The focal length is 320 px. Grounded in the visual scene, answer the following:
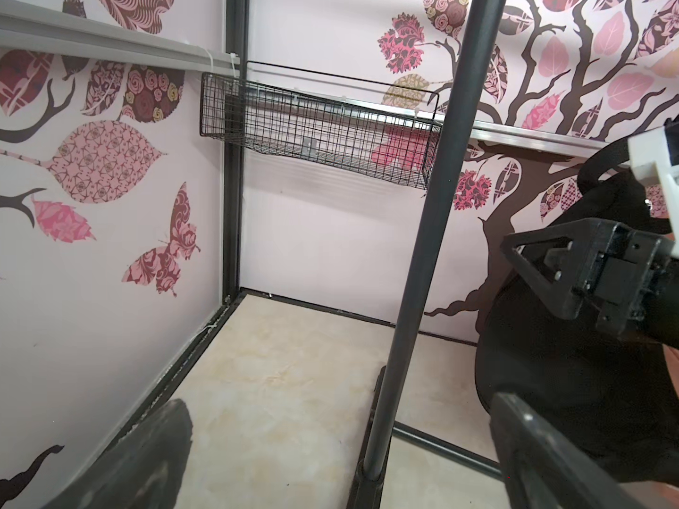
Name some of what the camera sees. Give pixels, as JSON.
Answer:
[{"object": "hanging black bag", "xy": [577, 370]}]

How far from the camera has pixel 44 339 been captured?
33.6 cm

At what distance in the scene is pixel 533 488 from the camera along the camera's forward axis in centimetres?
8.4

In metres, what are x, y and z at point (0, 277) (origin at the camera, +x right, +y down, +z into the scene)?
(-0.304, 0.019, 0.281)

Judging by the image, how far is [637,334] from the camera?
0.203m

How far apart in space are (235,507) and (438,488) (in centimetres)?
25.9

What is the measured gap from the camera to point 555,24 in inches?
20.01

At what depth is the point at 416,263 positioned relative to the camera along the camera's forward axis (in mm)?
280

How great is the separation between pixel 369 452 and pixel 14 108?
467 mm

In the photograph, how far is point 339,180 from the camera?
64.9cm

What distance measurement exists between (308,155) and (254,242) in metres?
0.228

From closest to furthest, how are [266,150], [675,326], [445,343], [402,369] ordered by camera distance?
1. [675,326]
2. [402,369]
3. [266,150]
4. [445,343]

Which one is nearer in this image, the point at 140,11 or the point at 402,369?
the point at 402,369

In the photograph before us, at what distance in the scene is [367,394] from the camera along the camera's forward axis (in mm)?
546

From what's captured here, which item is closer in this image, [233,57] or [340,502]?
[340,502]

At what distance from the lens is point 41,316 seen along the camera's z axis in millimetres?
327

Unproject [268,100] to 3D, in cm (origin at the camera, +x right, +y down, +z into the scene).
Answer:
(-13.1, -26.9, 57.4)

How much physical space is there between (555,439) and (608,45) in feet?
2.265
